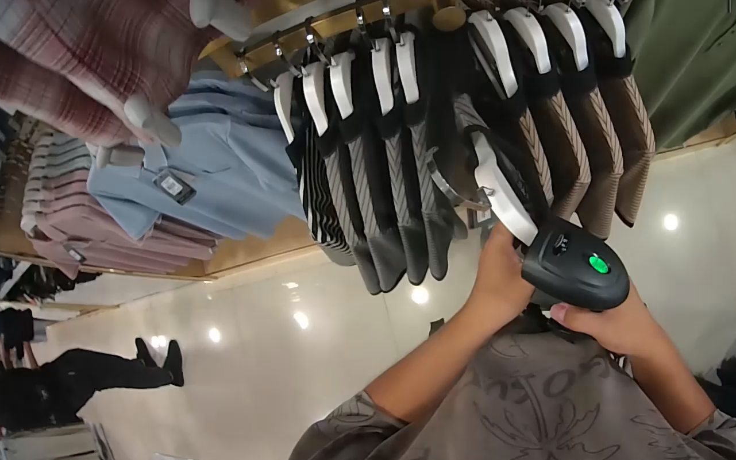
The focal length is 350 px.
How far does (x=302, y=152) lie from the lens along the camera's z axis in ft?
1.81

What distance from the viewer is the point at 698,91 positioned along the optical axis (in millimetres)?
494

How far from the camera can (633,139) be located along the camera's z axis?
44.2cm

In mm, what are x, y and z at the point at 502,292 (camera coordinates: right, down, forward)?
(126, 61, 314)

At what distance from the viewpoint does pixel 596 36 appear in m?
0.44

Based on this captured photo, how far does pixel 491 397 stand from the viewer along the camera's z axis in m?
0.30

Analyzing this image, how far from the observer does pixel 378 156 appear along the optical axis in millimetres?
522

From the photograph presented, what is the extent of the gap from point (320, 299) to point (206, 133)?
1.31 meters

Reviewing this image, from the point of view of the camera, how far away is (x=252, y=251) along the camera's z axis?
5.476 ft

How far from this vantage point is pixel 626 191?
514mm

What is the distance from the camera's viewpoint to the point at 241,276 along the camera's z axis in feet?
5.70

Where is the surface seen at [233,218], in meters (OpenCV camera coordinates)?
(-0.406, -0.032, 0.996)

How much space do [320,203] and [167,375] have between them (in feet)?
6.99

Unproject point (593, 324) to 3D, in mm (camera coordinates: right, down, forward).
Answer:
(188, 85, 248)
